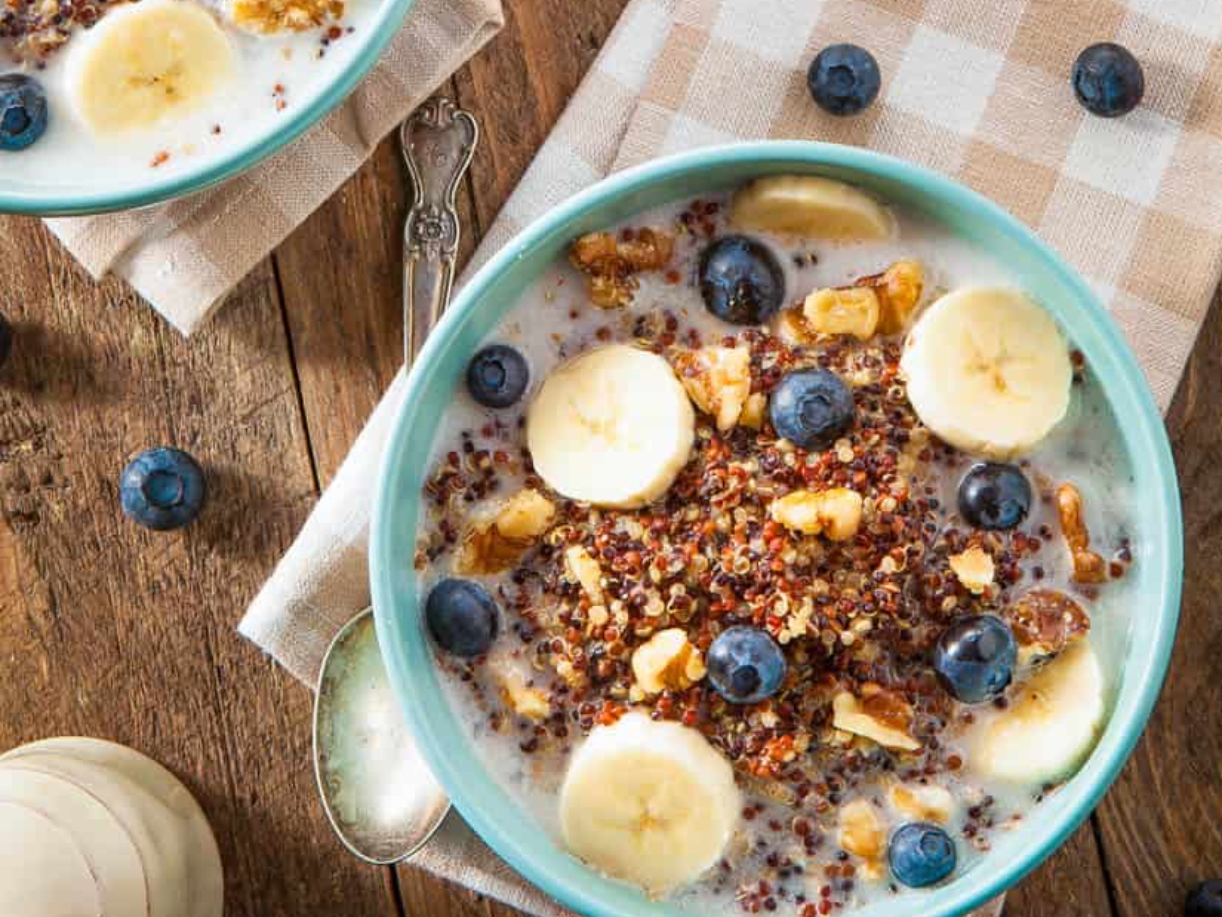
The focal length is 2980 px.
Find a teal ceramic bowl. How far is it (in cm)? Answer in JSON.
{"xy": [425, 671], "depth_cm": 54.9}
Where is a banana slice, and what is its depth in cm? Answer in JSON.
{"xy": [988, 371], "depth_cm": 55.5}
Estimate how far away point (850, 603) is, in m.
0.549
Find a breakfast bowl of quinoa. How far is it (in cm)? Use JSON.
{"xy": [775, 554], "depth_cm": 54.7}
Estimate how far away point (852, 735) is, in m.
0.554
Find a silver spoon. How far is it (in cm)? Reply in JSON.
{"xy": [356, 671], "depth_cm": 60.6}
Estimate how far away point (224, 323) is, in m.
0.629
